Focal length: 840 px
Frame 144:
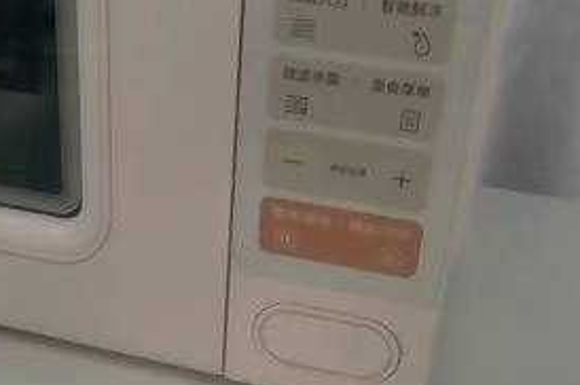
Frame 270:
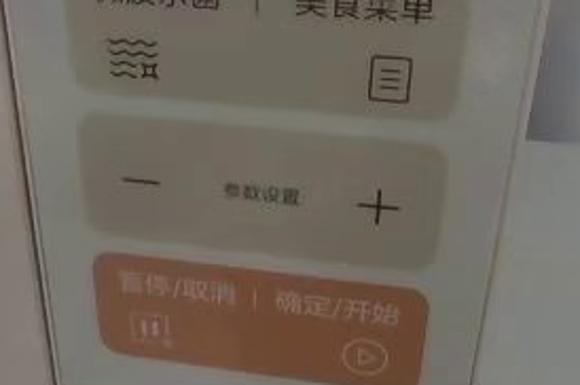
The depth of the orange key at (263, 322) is 148 mm.
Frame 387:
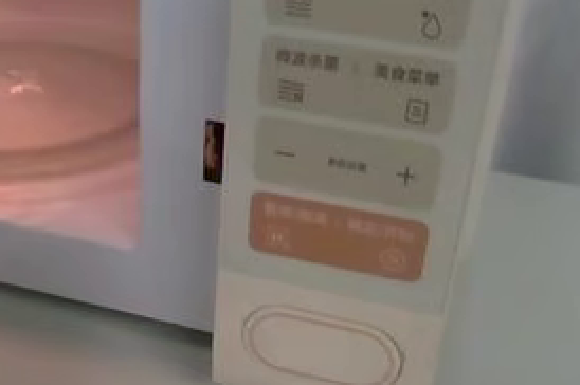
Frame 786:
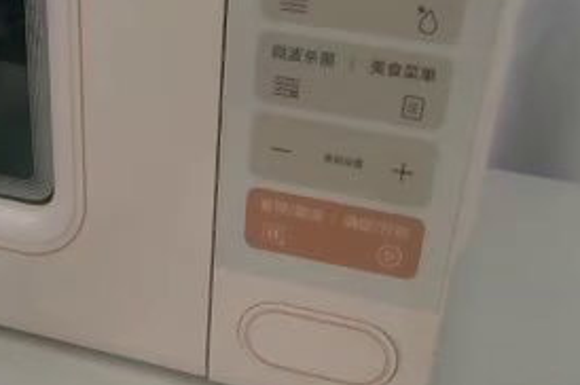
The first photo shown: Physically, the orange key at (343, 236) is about 60 mm in length.
